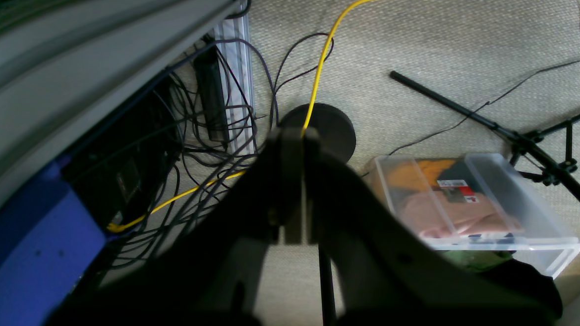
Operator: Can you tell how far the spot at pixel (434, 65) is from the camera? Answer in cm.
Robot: 62.4 cm
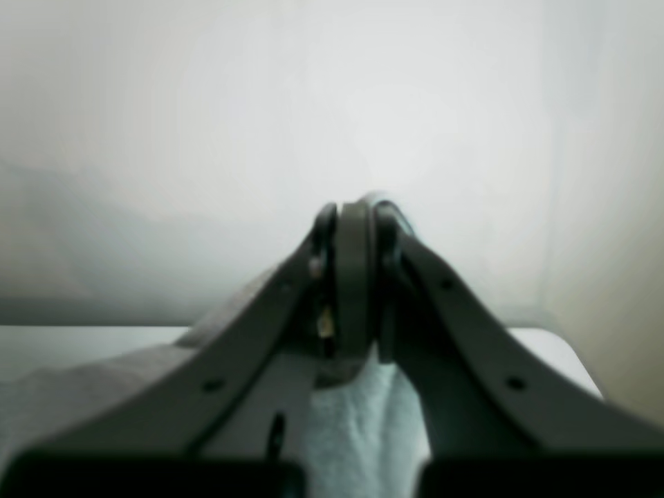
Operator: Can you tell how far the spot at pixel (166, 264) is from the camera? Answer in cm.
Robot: 70.9 cm
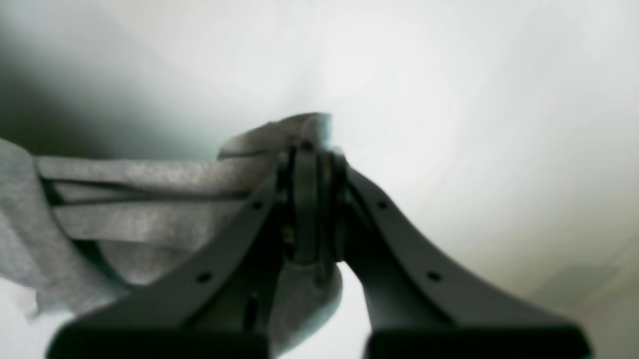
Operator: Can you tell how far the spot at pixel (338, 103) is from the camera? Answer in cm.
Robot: 47.9 cm
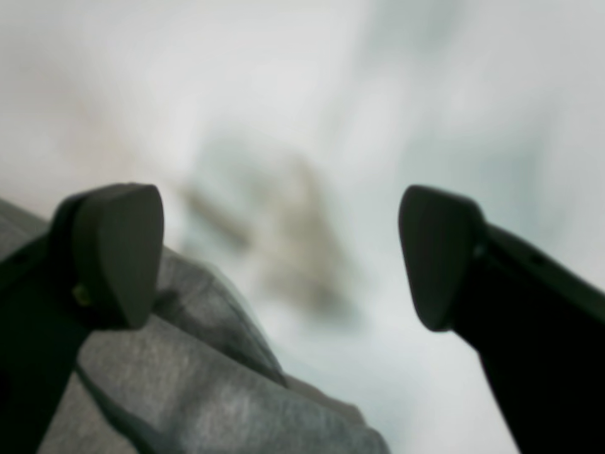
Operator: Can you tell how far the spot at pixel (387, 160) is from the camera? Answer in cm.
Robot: 17.3 cm
